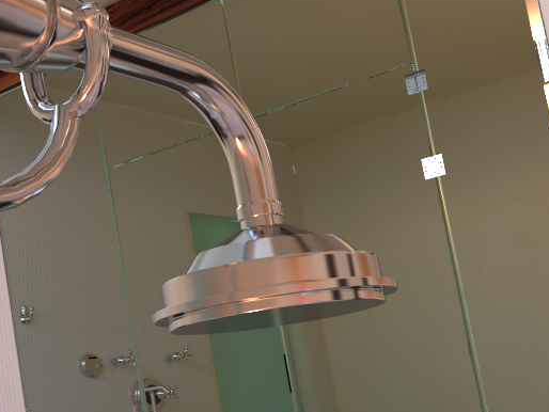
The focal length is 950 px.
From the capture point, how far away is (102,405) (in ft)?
12.2

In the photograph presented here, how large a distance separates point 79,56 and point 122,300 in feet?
11.5

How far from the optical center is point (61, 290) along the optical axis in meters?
3.88

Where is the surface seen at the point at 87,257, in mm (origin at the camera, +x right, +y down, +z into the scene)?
(-746, 209, 3809)

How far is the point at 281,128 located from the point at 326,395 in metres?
0.93

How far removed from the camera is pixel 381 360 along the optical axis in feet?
9.86

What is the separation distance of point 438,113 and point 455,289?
55 cm

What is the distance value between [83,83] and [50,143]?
0.02m

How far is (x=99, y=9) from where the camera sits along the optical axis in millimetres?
230

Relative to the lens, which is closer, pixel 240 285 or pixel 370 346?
pixel 240 285

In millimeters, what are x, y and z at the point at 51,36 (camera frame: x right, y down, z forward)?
(-50, -38, 220)

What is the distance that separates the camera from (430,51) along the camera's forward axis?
3026 mm

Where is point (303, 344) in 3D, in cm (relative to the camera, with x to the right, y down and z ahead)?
(10, 47, 318)

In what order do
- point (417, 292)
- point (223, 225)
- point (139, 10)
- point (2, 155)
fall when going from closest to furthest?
1. point (417, 292)
2. point (223, 225)
3. point (139, 10)
4. point (2, 155)

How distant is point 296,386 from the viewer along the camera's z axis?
319cm

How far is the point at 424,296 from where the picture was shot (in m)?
2.94

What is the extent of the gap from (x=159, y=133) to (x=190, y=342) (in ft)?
2.62

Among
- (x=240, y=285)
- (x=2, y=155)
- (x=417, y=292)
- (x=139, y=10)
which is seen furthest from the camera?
(x=2, y=155)

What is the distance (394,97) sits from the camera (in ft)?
10.1

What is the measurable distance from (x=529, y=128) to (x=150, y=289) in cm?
156

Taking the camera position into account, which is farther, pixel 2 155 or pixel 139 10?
pixel 2 155

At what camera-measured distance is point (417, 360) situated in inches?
116

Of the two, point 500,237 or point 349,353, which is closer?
point 500,237
